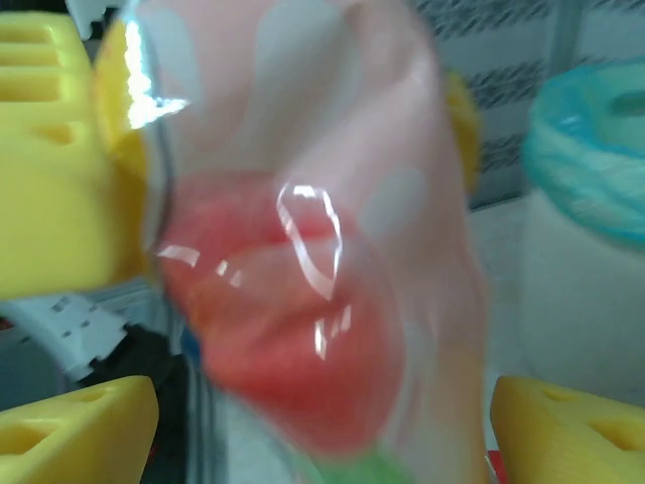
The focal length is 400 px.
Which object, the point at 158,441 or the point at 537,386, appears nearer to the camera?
the point at 537,386

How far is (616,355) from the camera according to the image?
354 millimetres

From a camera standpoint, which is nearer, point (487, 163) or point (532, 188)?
point (532, 188)

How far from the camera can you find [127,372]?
0.40 meters

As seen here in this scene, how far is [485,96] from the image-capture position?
2.347 feet

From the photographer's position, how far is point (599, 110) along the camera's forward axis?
417mm

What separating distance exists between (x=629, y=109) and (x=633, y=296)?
237 millimetres

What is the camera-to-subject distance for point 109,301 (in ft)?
2.35

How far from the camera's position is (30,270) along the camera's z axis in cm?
5.8

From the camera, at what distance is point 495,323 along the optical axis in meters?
0.54

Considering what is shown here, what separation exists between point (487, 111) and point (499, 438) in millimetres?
755

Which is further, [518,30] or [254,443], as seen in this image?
[518,30]

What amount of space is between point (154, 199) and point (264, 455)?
467 millimetres

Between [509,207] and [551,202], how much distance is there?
459 mm

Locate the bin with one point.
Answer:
(595, 130)

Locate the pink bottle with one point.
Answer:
(302, 303)

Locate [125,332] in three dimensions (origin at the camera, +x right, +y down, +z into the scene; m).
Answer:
(-0.210, 0.092, 0.420)

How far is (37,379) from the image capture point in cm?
58.1

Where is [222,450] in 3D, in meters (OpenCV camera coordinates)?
(-0.117, 0.238, 0.459)
